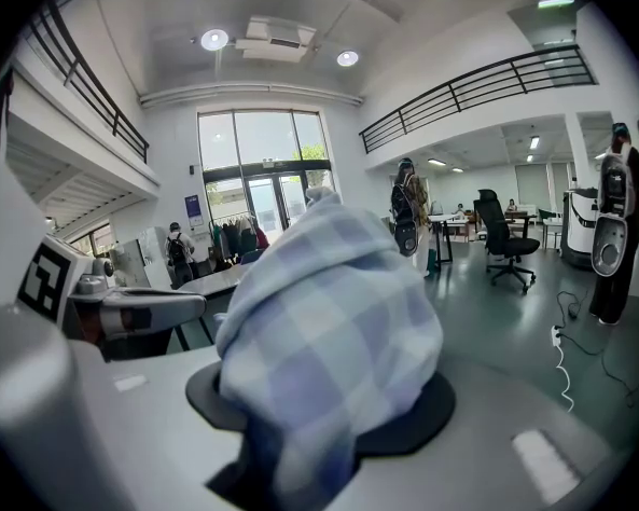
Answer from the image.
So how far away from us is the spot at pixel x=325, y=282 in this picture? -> 80 mm
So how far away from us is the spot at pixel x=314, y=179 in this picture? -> 4327 mm
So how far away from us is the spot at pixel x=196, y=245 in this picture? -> 2920 mm
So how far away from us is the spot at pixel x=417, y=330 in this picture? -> 83 mm
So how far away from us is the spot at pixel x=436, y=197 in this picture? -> 5929 mm
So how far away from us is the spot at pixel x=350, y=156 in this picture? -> 4418 mm
